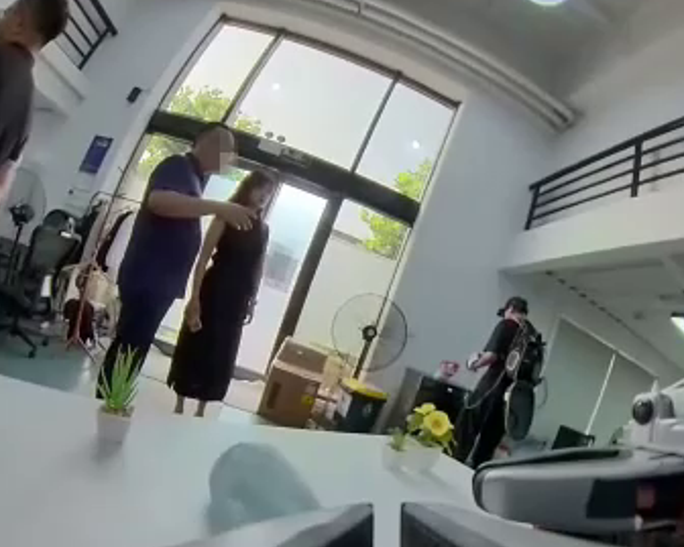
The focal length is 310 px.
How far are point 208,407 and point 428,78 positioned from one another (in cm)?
458.5

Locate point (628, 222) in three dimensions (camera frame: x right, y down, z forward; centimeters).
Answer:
(223.9, -55.7, 191.1)

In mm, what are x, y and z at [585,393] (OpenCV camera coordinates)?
(3558, 1583, 3393)

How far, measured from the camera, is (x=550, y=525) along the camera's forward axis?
8.6 cm

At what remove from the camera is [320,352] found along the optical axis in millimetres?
3031

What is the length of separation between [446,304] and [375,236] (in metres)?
1.16

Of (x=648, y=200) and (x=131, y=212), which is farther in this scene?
(x=131, y=212)

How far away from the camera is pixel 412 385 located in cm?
269.5

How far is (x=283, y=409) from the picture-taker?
8.315ft

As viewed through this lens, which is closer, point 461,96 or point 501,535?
point 501,535

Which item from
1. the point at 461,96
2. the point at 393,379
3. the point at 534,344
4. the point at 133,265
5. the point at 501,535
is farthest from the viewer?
the point at 461,96

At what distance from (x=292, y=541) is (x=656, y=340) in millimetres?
5767

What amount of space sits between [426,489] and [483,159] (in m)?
3.98

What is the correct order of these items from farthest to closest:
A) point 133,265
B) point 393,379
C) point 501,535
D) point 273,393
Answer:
point 393,379 → point 273,393 → point 133,265 → point 501,535

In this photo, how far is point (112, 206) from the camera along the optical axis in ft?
10.16

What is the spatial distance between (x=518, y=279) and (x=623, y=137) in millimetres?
2021

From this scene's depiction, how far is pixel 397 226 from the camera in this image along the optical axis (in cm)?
374.9

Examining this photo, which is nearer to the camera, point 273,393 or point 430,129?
point 273,393

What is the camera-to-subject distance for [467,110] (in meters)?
3.74

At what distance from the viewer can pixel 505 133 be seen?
3.72 metres

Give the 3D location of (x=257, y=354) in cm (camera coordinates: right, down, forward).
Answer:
(-98.9, 90.4, 341.5)

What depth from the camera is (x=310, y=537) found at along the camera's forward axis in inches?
2.47

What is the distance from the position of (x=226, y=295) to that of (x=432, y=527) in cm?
176.0
